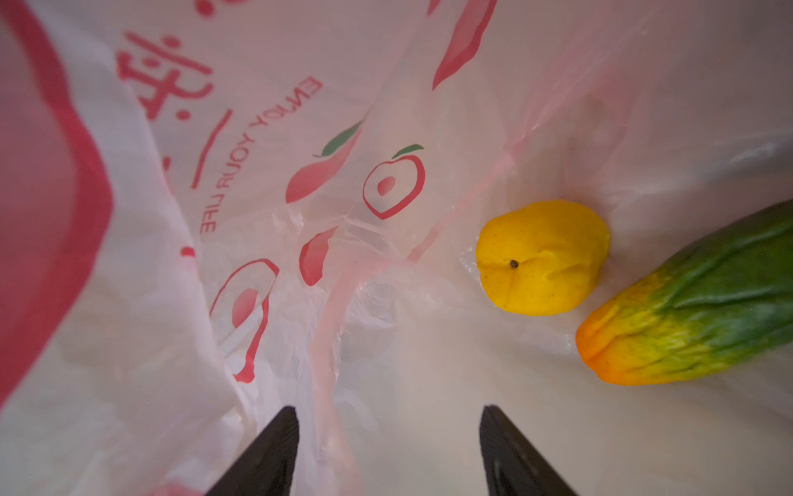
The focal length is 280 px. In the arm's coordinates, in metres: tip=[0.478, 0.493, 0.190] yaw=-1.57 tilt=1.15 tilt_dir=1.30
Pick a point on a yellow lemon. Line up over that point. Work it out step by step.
Yellow lemon: pixel (541, 246)
Where the gripper would land: (615, 336)
Offset right in the image ≈ -0.036 m
Offset up in the image ≈ 0.040 m
Image right, in the arm's axes = (cos(yaw), sin(yaw)) = (cos(-1.57), sin(-1.57)) = (0.001, -1.000)
Image up, in the arm's axes = (-sin(yaw), cos(yaw)) = (1.000, 0.001)
Move = offset right * image right + offset up * image up = -0.036 * (0.001, -1.000) + 0.040 * (1.000, 0.001) = (0.040, 0.036) m
New position = tip + move = (0.478, 0.493) + (0.040, 0.036) = (0.518, 0.529) m
Length of the move = sqrt(0.040^2 + 0.036^2) = 0.054 m
Lined up to begin with (within 0.02 m)? 0.054 >= 0.02, so no
